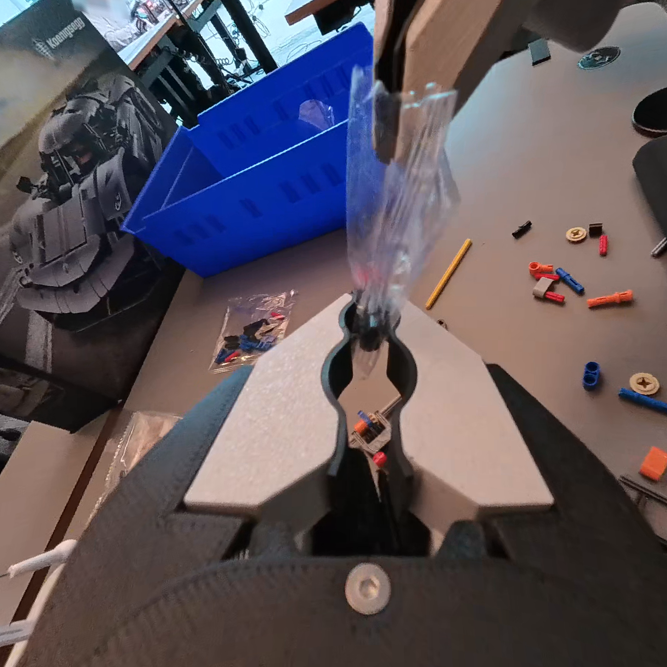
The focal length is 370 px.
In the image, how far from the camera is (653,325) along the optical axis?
0.20 meters

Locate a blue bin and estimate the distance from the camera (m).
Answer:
(264,195), 0.363 m

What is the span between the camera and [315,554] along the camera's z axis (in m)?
0.22

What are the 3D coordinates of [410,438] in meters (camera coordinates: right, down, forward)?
(0.016, 0.021, 0.074)

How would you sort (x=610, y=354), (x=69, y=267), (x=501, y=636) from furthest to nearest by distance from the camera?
(x=69, y=267), (x=610, y=354), (x=501, y=636)

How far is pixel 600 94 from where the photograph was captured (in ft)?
1.01

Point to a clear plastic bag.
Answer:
(395, 214)

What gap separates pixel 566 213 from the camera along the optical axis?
265 millimetres

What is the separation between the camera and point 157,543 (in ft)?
0.20

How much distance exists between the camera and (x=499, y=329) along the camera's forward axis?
0.25 meters

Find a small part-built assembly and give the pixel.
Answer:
[373, 427]

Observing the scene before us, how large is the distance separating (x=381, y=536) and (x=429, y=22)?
0.23 m

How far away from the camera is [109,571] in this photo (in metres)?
0.06

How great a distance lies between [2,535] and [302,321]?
373mm

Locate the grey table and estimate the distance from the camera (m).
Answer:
(527, 157), 0.316 m

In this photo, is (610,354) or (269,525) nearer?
(269,525)

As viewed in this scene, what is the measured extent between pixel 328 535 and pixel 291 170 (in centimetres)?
29.1

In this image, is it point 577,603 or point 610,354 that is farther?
point 610,354

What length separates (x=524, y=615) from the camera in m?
0.04

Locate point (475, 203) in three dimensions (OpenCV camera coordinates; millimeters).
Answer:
(131, -118, 319)

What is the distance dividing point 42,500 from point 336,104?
1.802ft
